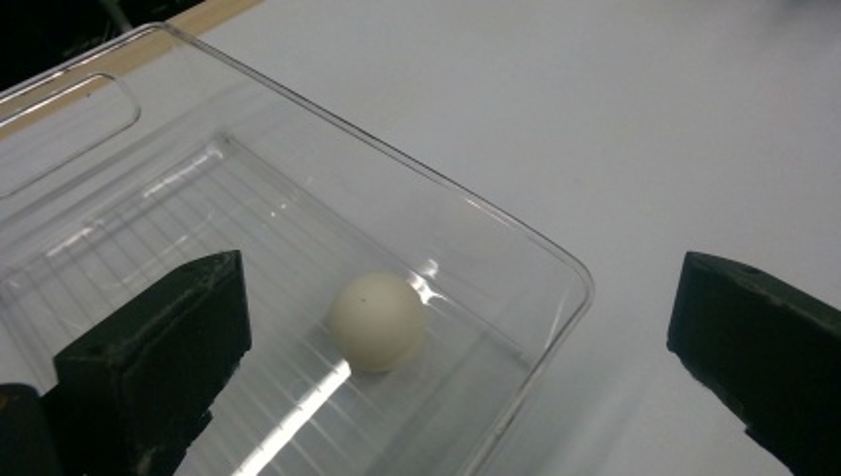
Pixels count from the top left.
Hey, how wide's the white ball at pixel (377, 318)? -> Around 3.9 cm.
